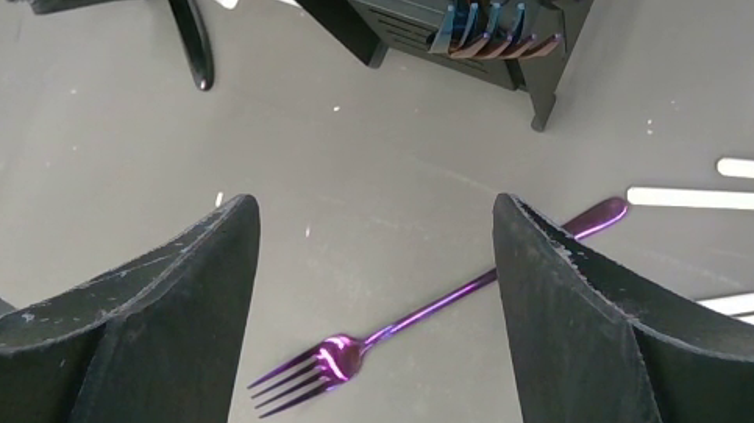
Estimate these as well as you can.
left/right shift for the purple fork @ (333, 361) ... Left 2.6 centimeters
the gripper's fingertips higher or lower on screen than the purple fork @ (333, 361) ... Higher
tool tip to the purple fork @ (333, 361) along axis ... 3.0 centimeters
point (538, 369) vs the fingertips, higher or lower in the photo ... Lower
